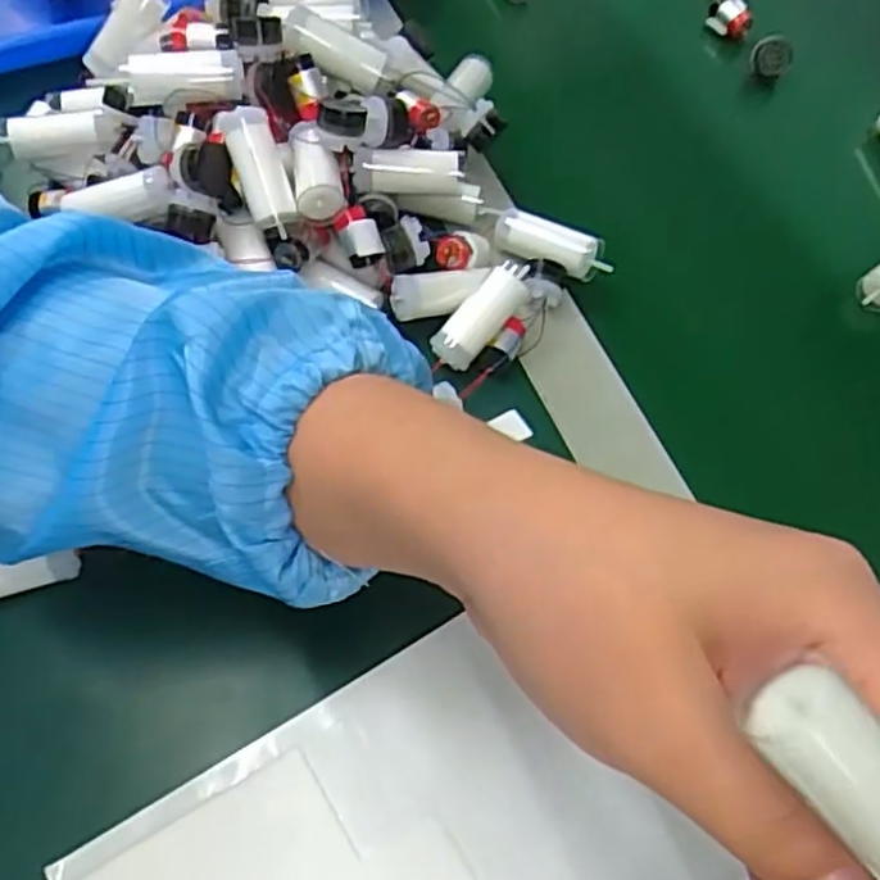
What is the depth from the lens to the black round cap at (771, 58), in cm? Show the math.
Edges: (771, 35), (771, 81)
Physical size parallel to the image plane ≈ 2.9 cm
Size in the image = 81 - 35 = 46 px
Focal length ≈ 850 px
Depth = focal length × physical size / size in the image = 850 × 2.9 / 46 = 53.6 cm
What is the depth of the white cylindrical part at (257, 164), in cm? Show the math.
Edges: (235, 108), (284, 239)
Physical size parallel to the image plane ≈ 6.1 cm
Size in the image = √((284 - 235)² + (239 - 108)²) = 140 px
Depth = focal length × physical size / size in the image = 850 × 6.1 / 140 = 37.0 cm
